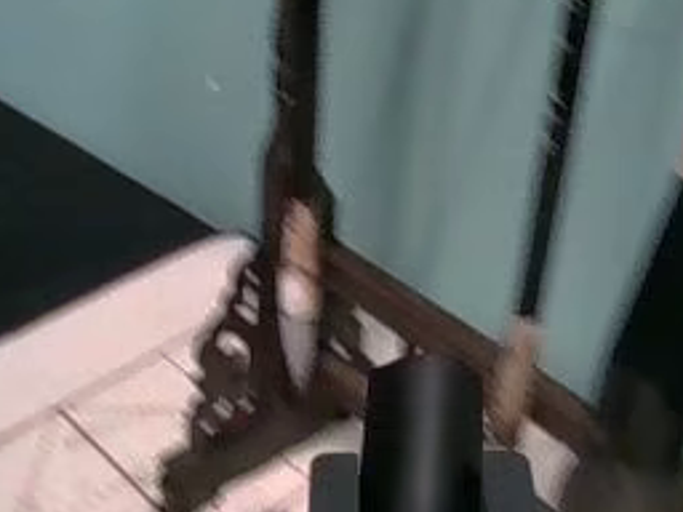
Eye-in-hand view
What's the depth of pixel x=233, y=334 in this frame? (in cm) Answer in a sentence.
From the viewpoint of this photo, pixel x=233, y=334 is 36.7 centimetres away.
depth from camera for pixel x=617, y=484
(in cm) Answer in a sentence.
Relative to the camera, pixel x=617, y=484 sits at a depth of 24.6 centimetres.
Depth of pixel x=12, y=76 from the viewer? (in cm) Answer in a sentence.
The camera is separated from pixel x=12, y=76 by 64.0 centimetres.
Next, the distance between pixel x=233, y=334 and pixel x=12, y=76. (in cm) Answer in a sentence.
The distance from pixel x=233, y=334 to pixel x=12, y=76 is 34.7 centimetres.
camera to pixel x=588, y=473 distance pls
(in cm) Answer in a sentence.
In camera coordinates, pixel x=588, y=473 has a depth of 25.0 centimetres.
